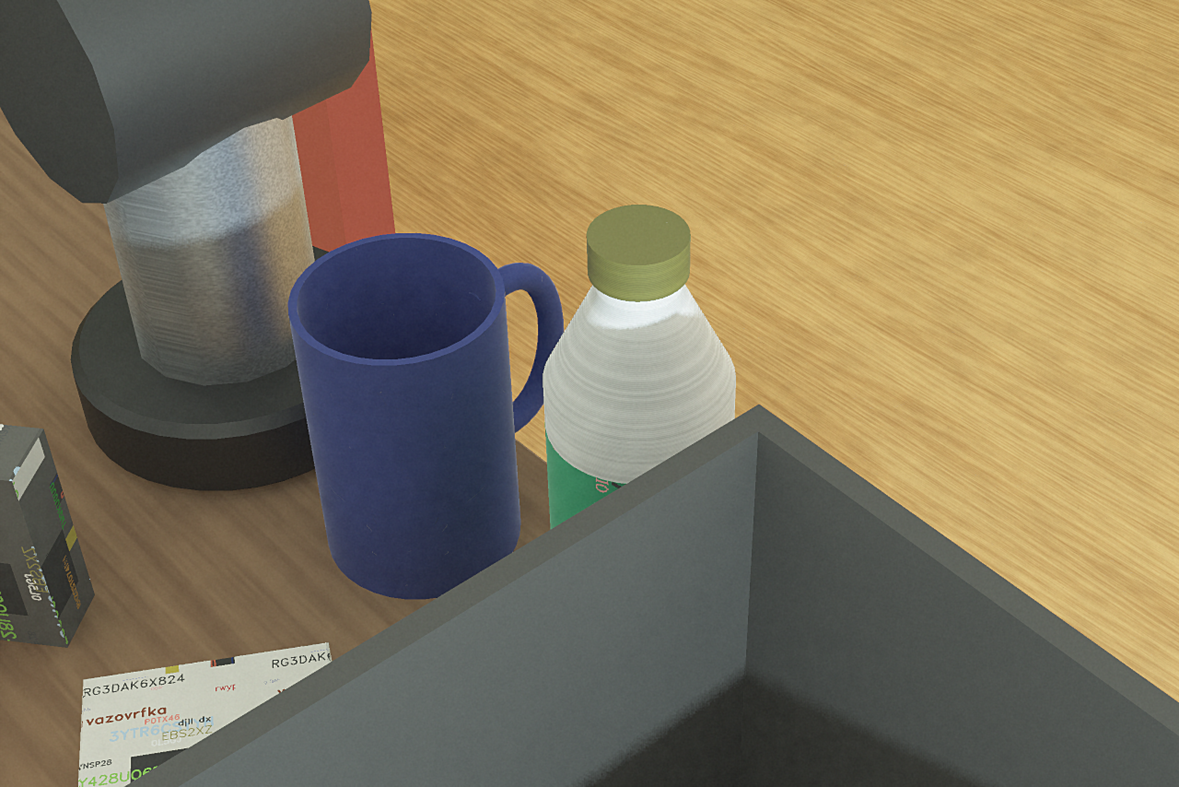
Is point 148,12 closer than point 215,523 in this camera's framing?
Yes

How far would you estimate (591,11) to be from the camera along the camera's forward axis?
96.11 inches

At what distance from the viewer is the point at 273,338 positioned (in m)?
0.666

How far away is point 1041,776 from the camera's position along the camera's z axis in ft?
1.352

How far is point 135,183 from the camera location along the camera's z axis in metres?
0.589

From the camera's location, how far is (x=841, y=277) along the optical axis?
77.21 inches

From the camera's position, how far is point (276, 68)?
59.1 cm

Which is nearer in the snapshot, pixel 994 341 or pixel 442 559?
pixel 442 559

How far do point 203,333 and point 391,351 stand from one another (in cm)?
7.3

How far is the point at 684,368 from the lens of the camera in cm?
50.9

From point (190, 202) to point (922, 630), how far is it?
1.049 feet

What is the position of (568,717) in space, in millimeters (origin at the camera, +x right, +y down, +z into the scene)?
(-5, 84, 452)

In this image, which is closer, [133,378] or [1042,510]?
[133,378]

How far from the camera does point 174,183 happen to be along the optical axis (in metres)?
0.609

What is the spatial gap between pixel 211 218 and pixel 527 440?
3.788ft

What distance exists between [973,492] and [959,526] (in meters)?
0.051

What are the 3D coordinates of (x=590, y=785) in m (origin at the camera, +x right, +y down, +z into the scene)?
(0.000, 0.108, 0.478)
